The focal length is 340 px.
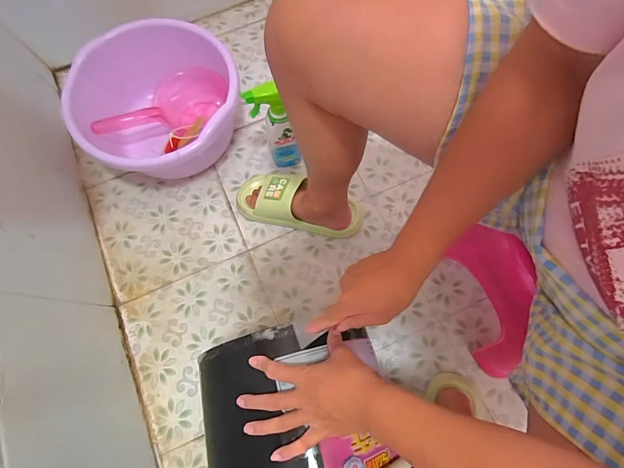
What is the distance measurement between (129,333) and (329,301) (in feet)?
1.367

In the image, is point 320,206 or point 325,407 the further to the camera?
point 320,206

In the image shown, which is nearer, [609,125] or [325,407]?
[609,125]

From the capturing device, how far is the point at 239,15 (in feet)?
3.178

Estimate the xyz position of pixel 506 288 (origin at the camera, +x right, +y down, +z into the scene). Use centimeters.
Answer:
(28.1, 7.8, 48.6)

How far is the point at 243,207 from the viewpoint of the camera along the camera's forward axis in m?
0.743

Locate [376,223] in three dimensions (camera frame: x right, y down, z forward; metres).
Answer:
(0.142, -0.023, 0.742)

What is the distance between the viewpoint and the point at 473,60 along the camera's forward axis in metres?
0.302

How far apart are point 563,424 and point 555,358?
5.8 centimetres

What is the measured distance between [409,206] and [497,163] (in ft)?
1.584

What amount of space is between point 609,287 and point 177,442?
699 mm

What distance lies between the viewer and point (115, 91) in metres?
0.777

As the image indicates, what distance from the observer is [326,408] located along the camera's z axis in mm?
358

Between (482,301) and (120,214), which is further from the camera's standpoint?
(120,214)

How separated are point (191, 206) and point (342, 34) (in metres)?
0.581

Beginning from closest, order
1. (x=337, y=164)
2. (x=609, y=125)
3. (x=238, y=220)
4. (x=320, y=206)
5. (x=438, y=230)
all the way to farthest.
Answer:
1. (x=609, y=125)
2. (x=438, y=230)
3. (x=337, y=164)
4. (x=320, y=206)
5. (x=238, y=220)

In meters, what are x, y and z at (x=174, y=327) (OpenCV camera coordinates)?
(-0.282, 0.192, 0.689)

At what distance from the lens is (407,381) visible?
644mm

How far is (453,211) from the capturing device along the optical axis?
0.305 m

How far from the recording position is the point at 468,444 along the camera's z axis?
254 millimetres

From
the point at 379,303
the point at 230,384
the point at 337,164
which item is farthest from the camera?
the point at 337,164

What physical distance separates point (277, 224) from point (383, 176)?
27.1 centimetres

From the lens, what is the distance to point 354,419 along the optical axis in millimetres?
345
